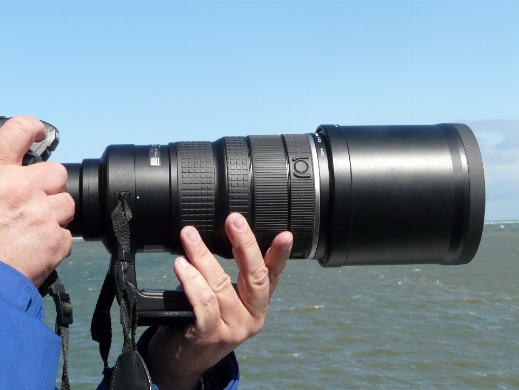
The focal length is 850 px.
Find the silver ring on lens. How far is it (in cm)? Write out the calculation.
Location: (315, 195)
Endpoints: (311, 135), (312, 258)
Apparent span = √((312 - 311)² + (258 - 135)²) = 123 px
True span ≈ 12.5 cm
Depth = focal length × true span / apparent span = 850 × 12.5 / 123 = 86.4 cm
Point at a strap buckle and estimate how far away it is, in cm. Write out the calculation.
Location: (61, 304)
Endpoints: (55, 284), (67, 324)
Apparent span = √((67 - 55)² + (324 - 284)²) = 42 px
True span ≈ 3.7 cm
Depth = focal length × true span / apparent span = 850 × 3.7 / 42 = 74.9 cm
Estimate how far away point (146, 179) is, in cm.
84.2
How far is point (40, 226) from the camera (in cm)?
69.8
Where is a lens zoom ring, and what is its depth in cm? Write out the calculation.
Location: (300, 194)
Endpoints: (298, 134), (304, 257)
Apparent span = √((304 - 298)² + (257 - 134)²) = 123 px
True span ≈ 12.4 cm
Depth = focal length × true span / apparent span = 850 × 12.4 / 123 = 85.7 cm
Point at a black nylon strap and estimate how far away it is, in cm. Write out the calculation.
Location: (103, 324)
Endpoints: (105, 388), (108, 272)
Apparent span = √((108 - 105)² + (388 - 272)²) = 116 px
True span ≈ 11.4 cm
Depth = focal length × true span / apparent span = 850 × 11.4 / 116 = 83.5 cm
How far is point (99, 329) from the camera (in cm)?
83.8
